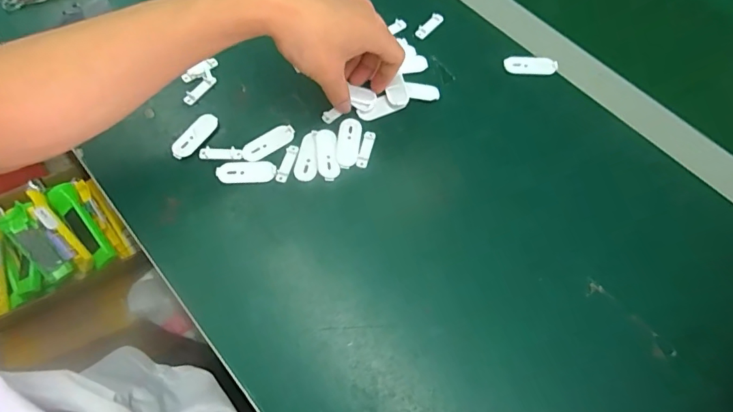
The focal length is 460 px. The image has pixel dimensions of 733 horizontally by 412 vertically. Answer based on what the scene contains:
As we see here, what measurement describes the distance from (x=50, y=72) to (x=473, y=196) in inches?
12.48

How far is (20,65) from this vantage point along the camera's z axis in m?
0.297

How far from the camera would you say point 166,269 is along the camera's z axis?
0.360 metres

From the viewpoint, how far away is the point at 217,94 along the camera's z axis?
44.3 centimetres

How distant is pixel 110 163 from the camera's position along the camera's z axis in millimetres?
407

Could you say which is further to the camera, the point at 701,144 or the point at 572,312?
the point at 701,144

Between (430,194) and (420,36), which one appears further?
(420,36)

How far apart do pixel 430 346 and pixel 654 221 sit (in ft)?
0.702

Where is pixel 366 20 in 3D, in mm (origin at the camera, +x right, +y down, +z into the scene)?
(0, -141, 354)

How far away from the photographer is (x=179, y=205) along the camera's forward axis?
0.387 meters

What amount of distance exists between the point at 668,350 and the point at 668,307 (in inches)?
1.30

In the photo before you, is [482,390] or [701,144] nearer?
[482,390]

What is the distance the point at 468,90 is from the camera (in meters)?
0.440

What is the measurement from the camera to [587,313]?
0.351m

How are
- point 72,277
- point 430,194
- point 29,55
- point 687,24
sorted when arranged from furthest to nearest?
point 72,277
point 687,24
point 430,194
point 29,55

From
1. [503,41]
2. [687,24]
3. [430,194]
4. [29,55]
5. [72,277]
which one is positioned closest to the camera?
[29,55]

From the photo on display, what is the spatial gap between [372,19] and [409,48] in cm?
10.9

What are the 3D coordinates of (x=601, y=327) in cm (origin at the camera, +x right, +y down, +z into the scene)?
(17.6, 9.1, 34.7)

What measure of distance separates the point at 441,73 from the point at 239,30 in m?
0.206

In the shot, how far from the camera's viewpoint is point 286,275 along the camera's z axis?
36.3 centimetres

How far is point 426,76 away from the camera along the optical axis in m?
0.452

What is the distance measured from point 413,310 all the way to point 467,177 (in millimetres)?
123

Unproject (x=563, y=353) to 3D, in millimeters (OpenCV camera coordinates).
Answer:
(145, 109, 341)
